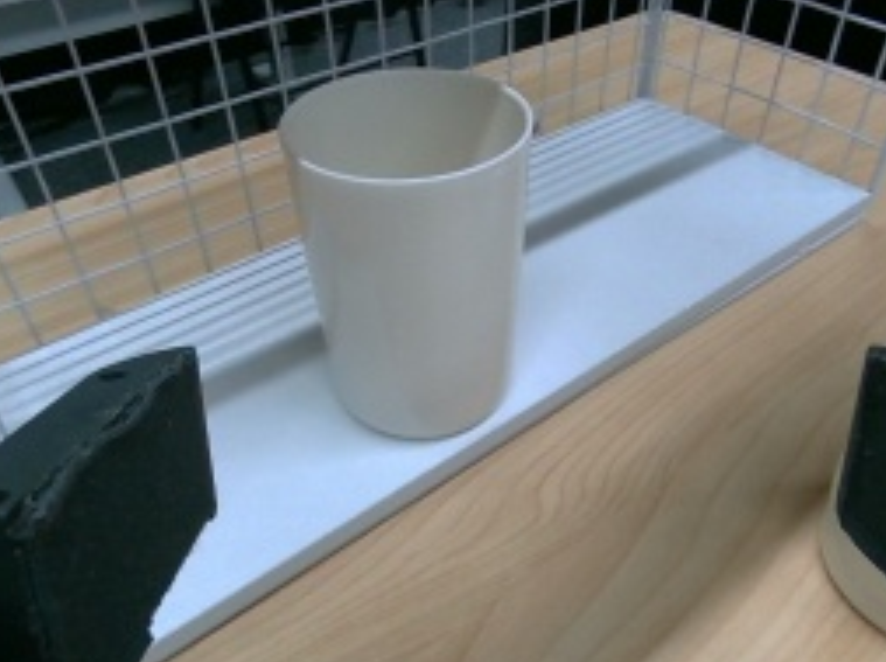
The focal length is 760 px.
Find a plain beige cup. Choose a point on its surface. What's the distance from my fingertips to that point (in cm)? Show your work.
Where the fingertips would meet: at (540, 416), depth ≈ 11.2 cm
Plain beige cup: at (411, 246), depth ≈ 20.7 cm
Forward = object depth - fingertip depth = 20.7 - 11.2 = 9.5 cm
Right of the fingertips ≈ -2.7 cm
Down from the fingertips ≈ -4.5 cm
Straight-line distance = √(forward² + right² + down²) = √(9.5² + (-2.7)² + (-4.5)²) = 10.9 cm
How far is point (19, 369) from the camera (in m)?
0.297
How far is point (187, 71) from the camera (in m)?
1.664
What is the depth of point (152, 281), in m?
0.336
